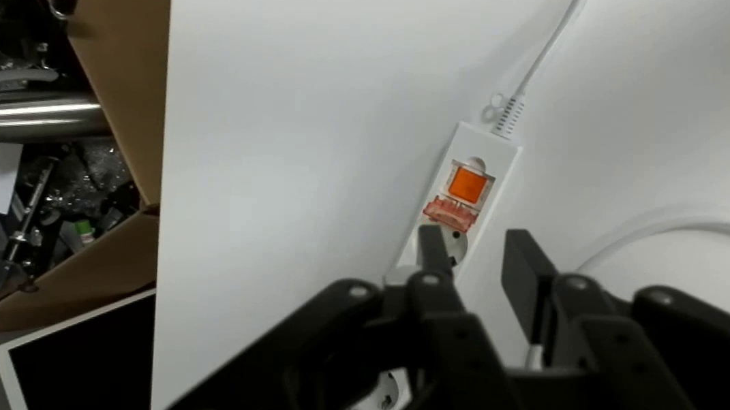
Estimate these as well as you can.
**Question:** Tell me the distance between the camera and the switch. Tell me briefly.
**Answer:** 0.360 m.

**Question:** Estimate depth: the spot at (281,197). Answer in a sentence.
**Answer:** It's about 0.439 m away.

**Question:** Of the spot at (135,247) and the spot at (288,146), which one is farther from the camera? Answer in a sentence.
**Answer:** It's the spot at (135,247).

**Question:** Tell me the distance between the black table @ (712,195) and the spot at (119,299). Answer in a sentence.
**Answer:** There isn't a black table in this view.

